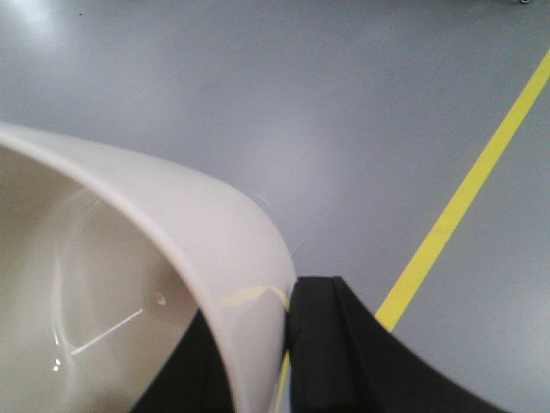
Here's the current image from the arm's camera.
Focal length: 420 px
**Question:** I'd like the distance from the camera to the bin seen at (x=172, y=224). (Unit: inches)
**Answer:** Approximately 3.6 inches.

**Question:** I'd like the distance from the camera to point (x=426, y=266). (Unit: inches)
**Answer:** Approximately 48.2 inches.

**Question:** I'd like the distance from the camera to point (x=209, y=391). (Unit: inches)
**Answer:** Approximately 3.0 inches.

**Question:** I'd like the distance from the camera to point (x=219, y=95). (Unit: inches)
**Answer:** Approximately 63.8 inches.

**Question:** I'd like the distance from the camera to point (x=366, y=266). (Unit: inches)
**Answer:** Approximately 49.1 inches.

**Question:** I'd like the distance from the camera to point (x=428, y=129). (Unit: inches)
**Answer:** Approximately 60.4 inches.

